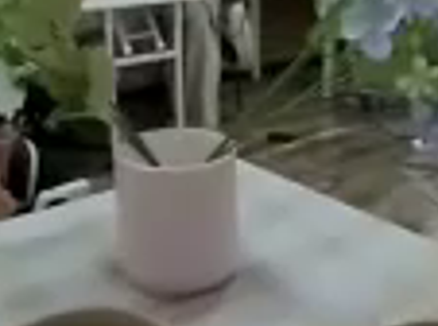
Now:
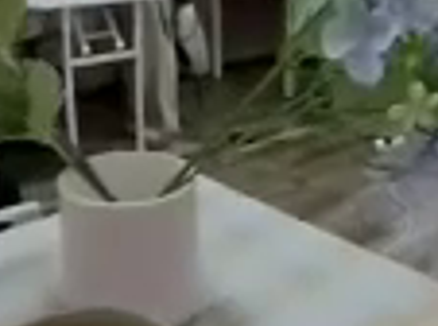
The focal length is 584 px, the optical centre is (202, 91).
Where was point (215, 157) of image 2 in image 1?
[254, 153]
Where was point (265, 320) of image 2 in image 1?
[297, 280]
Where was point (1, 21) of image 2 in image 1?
[65, 14]
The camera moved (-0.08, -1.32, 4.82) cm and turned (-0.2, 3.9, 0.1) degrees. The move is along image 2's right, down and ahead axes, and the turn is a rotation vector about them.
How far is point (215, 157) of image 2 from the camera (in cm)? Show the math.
Same point in image 1: (254, 153)
Lens distortion: small
With the camera's turn undone = (254, 153) rotated by (0.2, -3.9, -0.1) degrees = (214, 151)
Parallax in y = 151 − 157 = -6 px, too small to triangulate
Estimated depth ≈ 264.7 cm
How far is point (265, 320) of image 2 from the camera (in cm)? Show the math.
Same point in image 1: (297, 280)
Lens distortion: too large to triangulate
Estimated depth ≈ 34.0 cm
